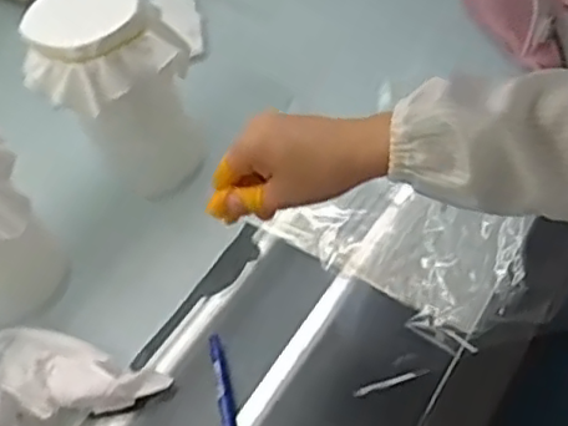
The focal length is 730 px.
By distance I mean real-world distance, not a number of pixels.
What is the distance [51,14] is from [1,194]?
15.3cm

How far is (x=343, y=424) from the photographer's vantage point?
0.809 metres

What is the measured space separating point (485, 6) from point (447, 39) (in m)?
0.635

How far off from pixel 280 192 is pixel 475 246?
241 millimetres

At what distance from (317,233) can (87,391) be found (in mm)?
229

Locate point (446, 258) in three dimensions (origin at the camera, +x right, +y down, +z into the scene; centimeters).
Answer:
(15.1, 4.2, 67.0)

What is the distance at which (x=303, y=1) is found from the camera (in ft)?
4.434

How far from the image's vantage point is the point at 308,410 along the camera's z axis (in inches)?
32.17

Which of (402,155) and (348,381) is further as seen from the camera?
(348,381)

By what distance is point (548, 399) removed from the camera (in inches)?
40.39

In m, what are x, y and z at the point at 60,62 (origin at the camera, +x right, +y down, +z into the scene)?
(-0.179, -0.125, 0.628)

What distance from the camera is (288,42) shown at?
1.434 metres

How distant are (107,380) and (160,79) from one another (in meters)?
0.253

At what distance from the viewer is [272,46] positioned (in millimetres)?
1449

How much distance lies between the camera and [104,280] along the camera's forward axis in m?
1.051

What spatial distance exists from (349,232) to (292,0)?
0.788 metres

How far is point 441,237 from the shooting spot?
676 millimetres

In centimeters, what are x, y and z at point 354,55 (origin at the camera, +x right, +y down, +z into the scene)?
(14.2, -31.5, 143.5)

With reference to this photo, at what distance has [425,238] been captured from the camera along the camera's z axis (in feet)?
2.250
